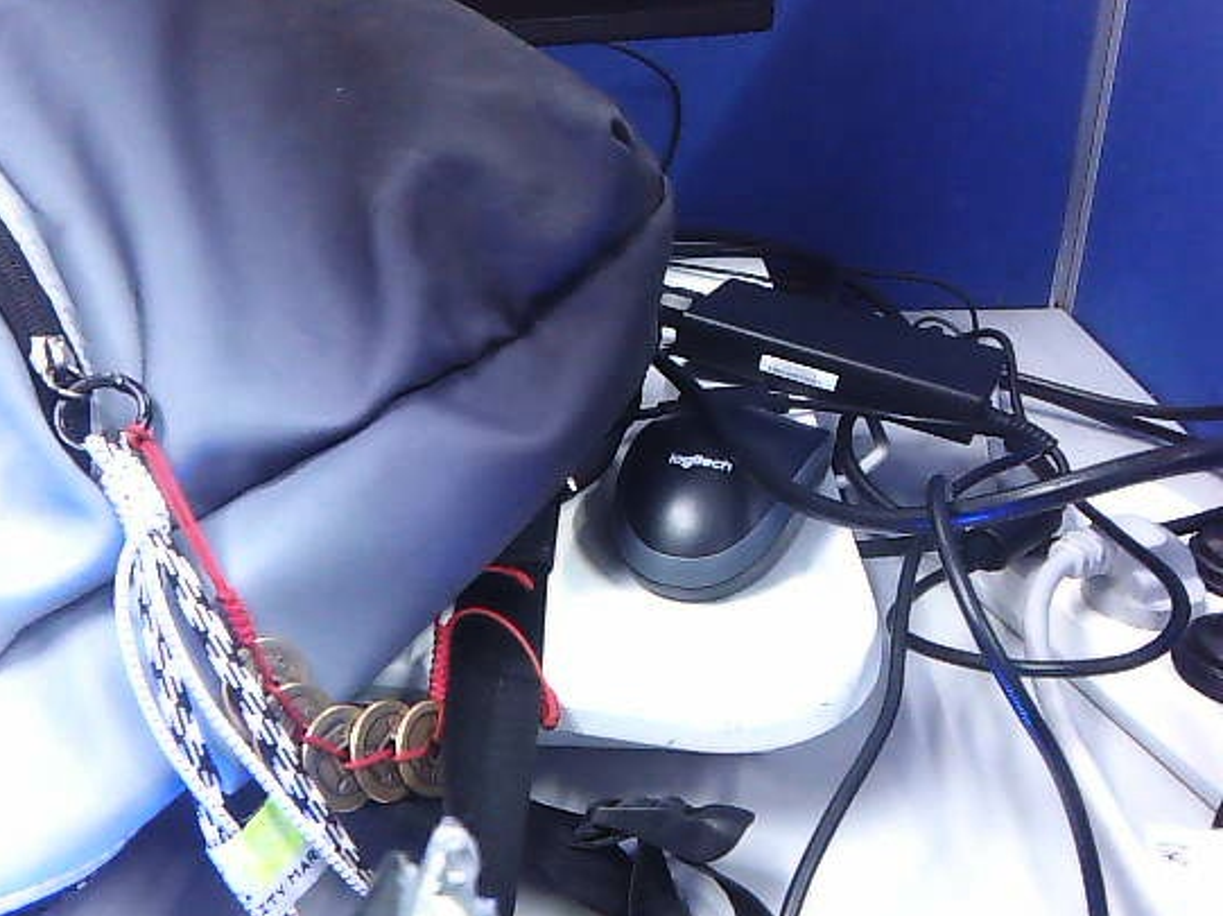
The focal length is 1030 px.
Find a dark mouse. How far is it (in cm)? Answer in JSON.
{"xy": [697, 528], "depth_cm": 30.7}
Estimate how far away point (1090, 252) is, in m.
0.649
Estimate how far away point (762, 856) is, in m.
0.280
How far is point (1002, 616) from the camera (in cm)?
34.1
